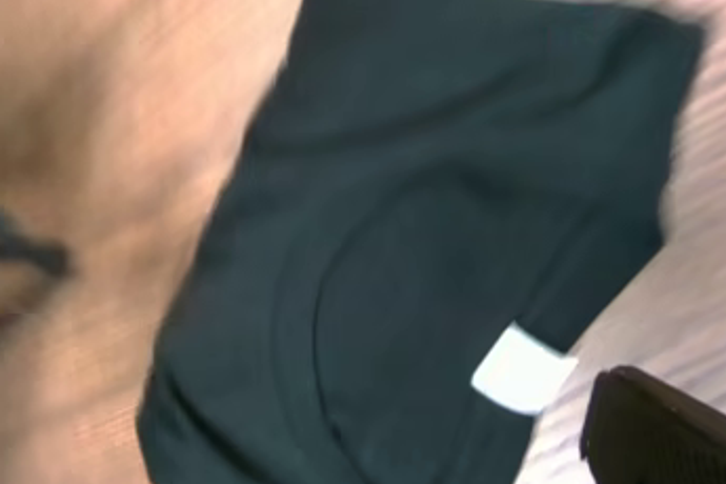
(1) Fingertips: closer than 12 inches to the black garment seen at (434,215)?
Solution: yep
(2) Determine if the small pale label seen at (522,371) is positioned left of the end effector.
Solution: nope
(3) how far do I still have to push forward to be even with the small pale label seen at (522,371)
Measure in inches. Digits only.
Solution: 5.9
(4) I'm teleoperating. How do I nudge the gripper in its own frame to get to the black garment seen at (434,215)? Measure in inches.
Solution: 2.8 to the right, 3.0 down, 7.3 forward
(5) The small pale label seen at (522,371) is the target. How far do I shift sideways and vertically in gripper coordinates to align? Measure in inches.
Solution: 4.2 to the right, 5.2 down
